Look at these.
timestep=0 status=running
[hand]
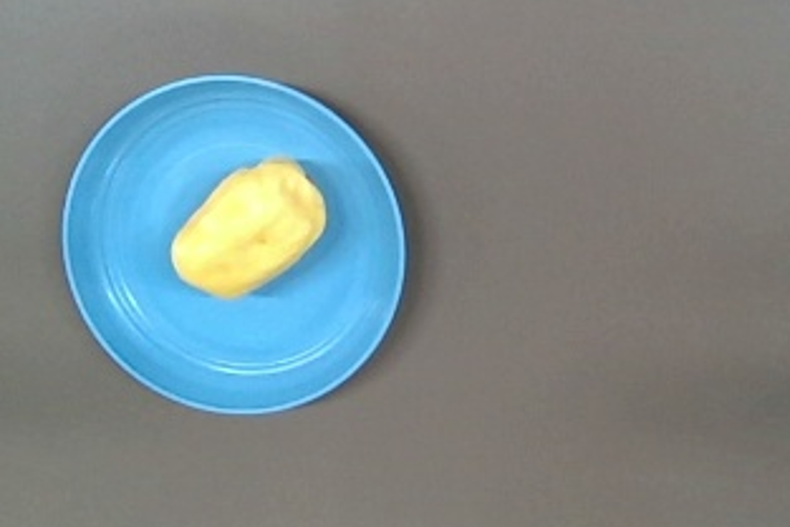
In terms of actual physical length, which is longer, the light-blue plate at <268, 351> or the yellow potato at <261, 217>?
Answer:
light-blue plate
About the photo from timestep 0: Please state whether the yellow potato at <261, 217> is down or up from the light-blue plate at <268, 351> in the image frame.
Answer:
up
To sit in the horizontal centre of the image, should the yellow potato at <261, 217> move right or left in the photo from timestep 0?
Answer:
right
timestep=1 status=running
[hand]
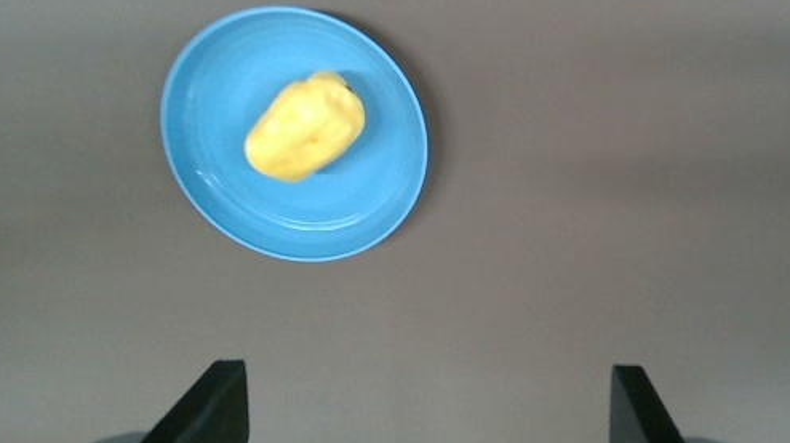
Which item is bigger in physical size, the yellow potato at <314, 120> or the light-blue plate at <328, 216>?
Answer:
light-blue plate
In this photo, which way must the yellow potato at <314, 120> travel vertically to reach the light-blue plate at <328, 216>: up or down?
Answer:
down
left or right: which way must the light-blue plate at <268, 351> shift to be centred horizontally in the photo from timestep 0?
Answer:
right
